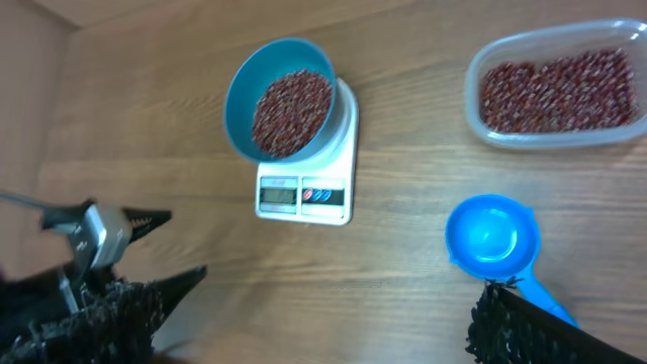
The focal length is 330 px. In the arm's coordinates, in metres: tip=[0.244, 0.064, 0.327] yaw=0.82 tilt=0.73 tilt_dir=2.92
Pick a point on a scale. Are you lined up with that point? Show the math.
Scale: at (304, 188)
Where the gripper would land if lowered vertically: (436, 257)
Offset right in the image ~ -0.173 m
Offset up in the image ~ 0.093 m
Image right, in the arm's axes = (cos(yaw), sin(yaw)) = (cos(0.82), sin(0.82)) = (0.682, 0.731)
Image up, in the arm's axes = (-sin(yaw), cos(yaw)) = (-0.731, 0.682)
Move = offset right * image right + offset up * image up = -0.173 * (0.682, 0.731) + 0.093 * (-0.731, 0.682) = (-0.186, -0.063) m
Target = tip + move = (0.244, 0.064) + (-0.186, -0.063) = (0.058, 0.001) m
Distance to move = sqrt((-0.186)**2 + (-0.063)**2) = 0.196 m
Lined up (within 0.02 m)? 0.196 >= 0.02, so no
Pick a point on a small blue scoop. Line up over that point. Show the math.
Small blue scoop: at (492, 241)
Where the gripper would land if lowered vertically: (436, 257)
Offset right in the image ~ 0.062 m
Offset up in the image ~ 0.020 m
Image right, in the arm's axes = (cos(yaw), sin(yaw)) = (cos(0.82), sin(0.82)) = (0.682, 0.731)
Image up, in the arm's axes = (-sin(yaw), cos(yaw)) = (-0.731, 0.682)
Move = offset right * image right + offset up * image up = 0.062 * (0.682, 0.731) + 0.020 * (-0.731, 0.682) = (0.028, 0.059) m
Target = tip + move = (0.244, 0.064) + (0.028, 0.059) = (0.272, 0.123) m
Distance to move = sqrt(0.028**2 + 0.059**2) = 0.065 m
Lined up before moving (within 0.02 m)? 0.065 >= 0.02, so no
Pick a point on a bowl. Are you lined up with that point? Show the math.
Bowl: at (544, 44)
Where the gripper would land if lowered vertically: (436, 257)
Offset right in the image ~ 0.124 m
Offset up in the image ~ 0.218 m
Image right, in the arm's axes = (cos(yaw), sin(yaw)) = (cos(0.82), sin(0.82)) = (0.682, 0.731)
Image up, in the arm's axes = (-sin(yaw), cos(yaw)) = (-0.731, 0.682)
Move = offset right * image right + offset up * image up = 0.124 * (0.682, 0.731) + 0.218 * (-0.731, 0.682) = (-0.075, 0.239) m
Target = tip + move = (0.244, 0.064) + (-0.075, 0.239) = (0.169, 0.303) m
Distance to move = sqrt((-0.075)**2 + 0.239**2) = 0.250 m
Lined up (within 0.02 m)? 0.250 >= 0.02, so no
